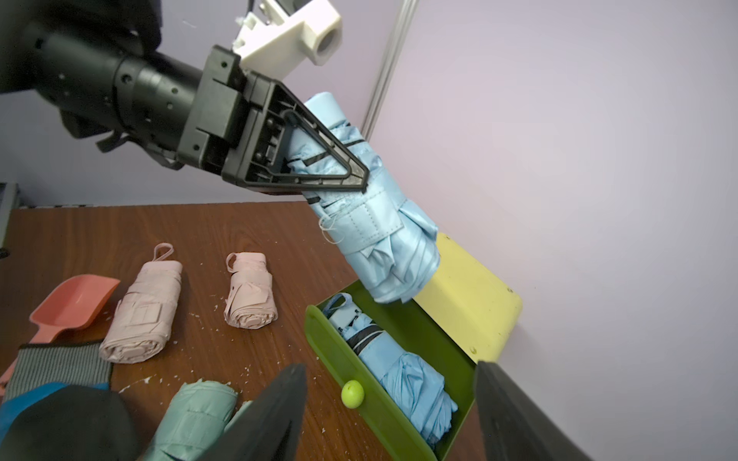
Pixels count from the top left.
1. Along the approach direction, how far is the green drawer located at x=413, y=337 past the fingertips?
Still 0.19 m.
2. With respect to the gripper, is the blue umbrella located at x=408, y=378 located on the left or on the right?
From what I can see, right.
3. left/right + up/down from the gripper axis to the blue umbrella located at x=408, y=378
Move the gripper 0.03 m right and 0.18 m down.
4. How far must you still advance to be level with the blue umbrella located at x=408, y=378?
I'd say 0.13 m.
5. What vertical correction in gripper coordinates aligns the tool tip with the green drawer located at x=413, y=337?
For the arm to point straight at the green drawer located at x=413, y=337, its up/down shift in the gripper's own frame is 0.19 m down.
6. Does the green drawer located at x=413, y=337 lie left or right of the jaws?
From what I can see, right.
